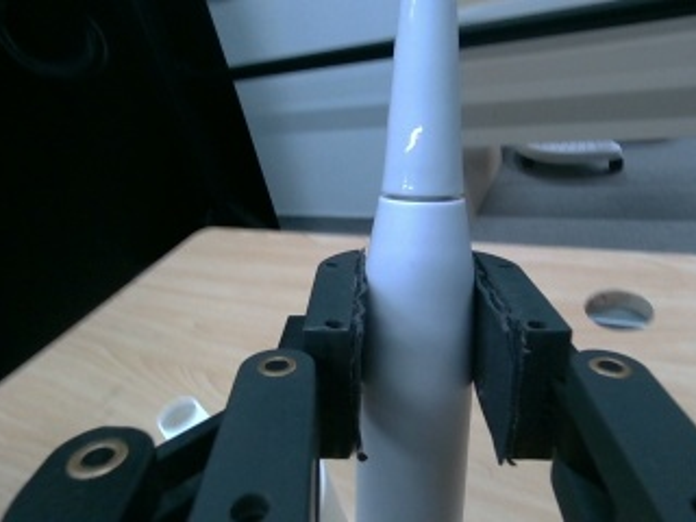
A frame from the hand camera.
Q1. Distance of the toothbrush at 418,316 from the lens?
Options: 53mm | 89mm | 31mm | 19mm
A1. 89mm

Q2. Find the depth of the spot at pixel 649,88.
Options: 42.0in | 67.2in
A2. 42.0in

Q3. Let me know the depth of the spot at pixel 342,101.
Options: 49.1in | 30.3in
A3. 49.1in

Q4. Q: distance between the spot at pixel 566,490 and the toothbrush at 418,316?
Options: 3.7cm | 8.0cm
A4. 3.7cm

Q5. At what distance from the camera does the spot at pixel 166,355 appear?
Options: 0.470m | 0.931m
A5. 0.470m

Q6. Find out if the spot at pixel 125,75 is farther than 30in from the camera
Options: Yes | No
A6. Yes

